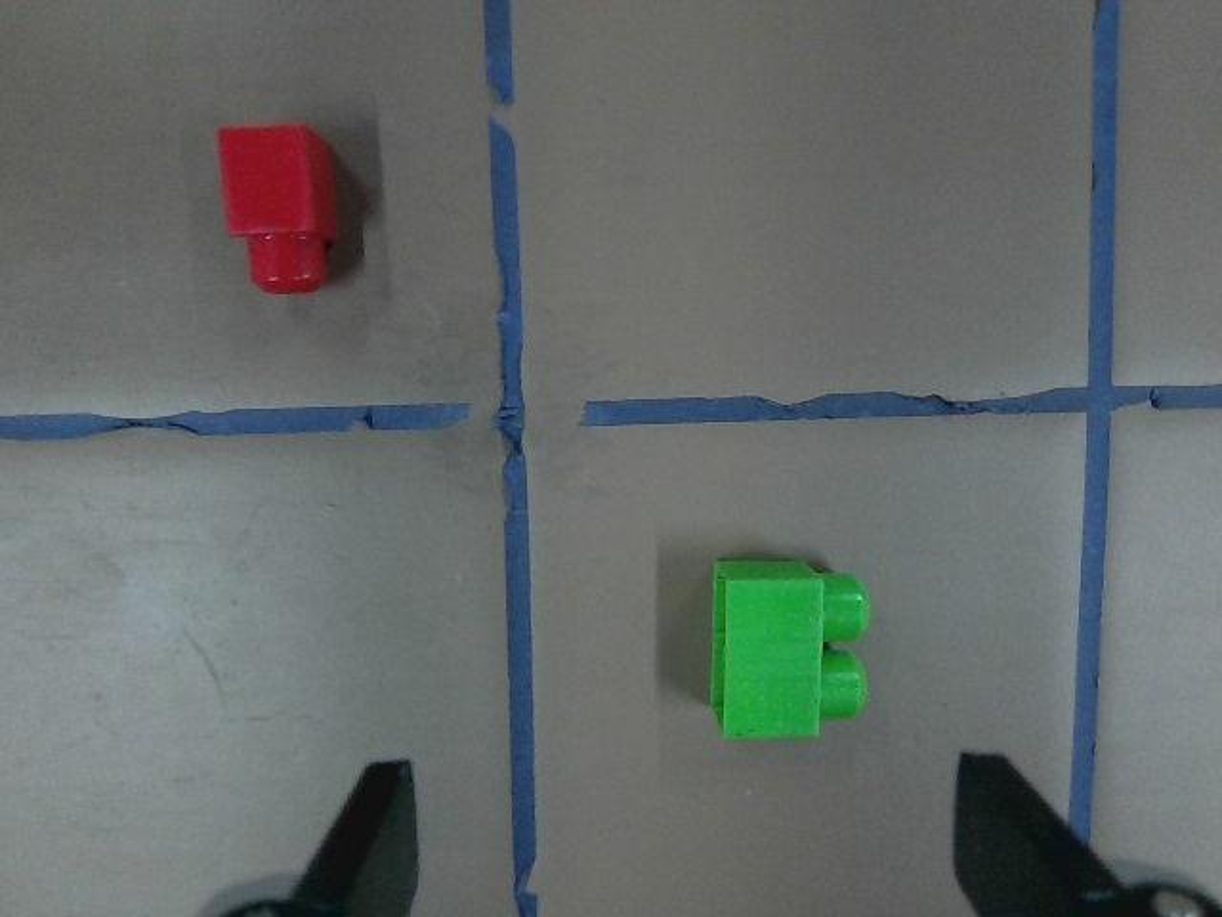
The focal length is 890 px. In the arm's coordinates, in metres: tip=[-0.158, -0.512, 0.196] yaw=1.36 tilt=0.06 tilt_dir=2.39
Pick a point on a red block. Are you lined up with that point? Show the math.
Red block: pixel (277, 176)
Spot straight below the gripper: (629, 571)
Error right in the image ≈ -0.122 m
Error up in the image ≈ 0.150 m
Image right, in the arm's axes = (cos(yaw), sin(yaw)) = (cos(1.36), sin(1.36)) = (0.209, 0.978)
Image up, in the arm's axes = (-sin(yaw), cos(yaw)) = (-0.978, 0.209)
Move = error right × image right + error up × image up = -0.122 × (0.209, 0.978) + 0.150 × (-0.978, 0.209) = (-0.172, -0.088) m
New position = tip + move = (-0.158, -0.512) + (-0.172, -0.088) = (-0.330, -0.600) m
Distance to move = √((-0.172)² + (-0.088)²) = 0.193 m
Lined up (within 0.02 m)? 0.193 ≥ 0.02, so no
